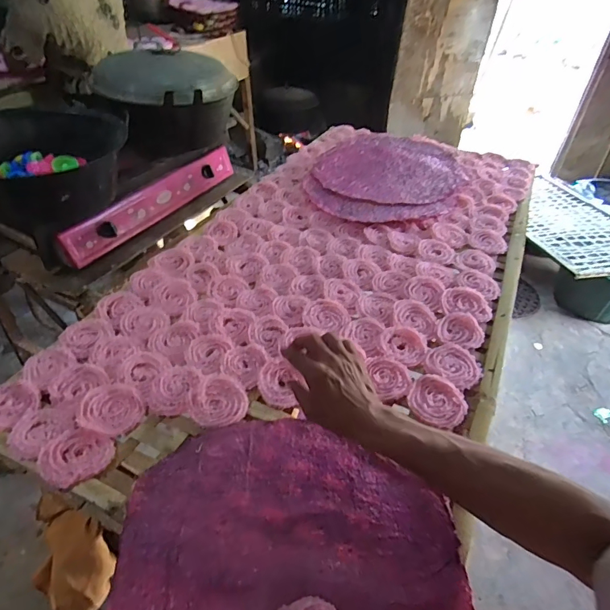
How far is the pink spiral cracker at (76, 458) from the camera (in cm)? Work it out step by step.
Opposite edges: (41, 477), (110, 437)
Physical size ≈ 9.6 cm
Apparent size = √((110 − 41)² + (477 − 437)²) = 80 px
Focal length ≈ 420 px
Depth = focal length × physical size ÷ apparent size = 420 × 9.6 ÷ 80 = 50.4 cm
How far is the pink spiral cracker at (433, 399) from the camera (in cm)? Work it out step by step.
Opposite edges: (410, 388), (465, 416)
Physical size ≈ 8.3 cm
Apparent size = √((465 − 410)² + (416 − 388)²) = 62 px
Depth = focal length × physical size ÷ apparent size = 420 × 8.3 ÷ 62 = 56.2 cm
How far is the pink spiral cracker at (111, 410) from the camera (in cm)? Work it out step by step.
Opposite edges: (77, 412), (146, 412)
Physical size ≈ 9.1 cm
Apparent size = 146 − 77 = 69 px
Depth = focal length × physical size ÷ apparent size = 420 × 9.1 ÷ 69 = 55.4 cm
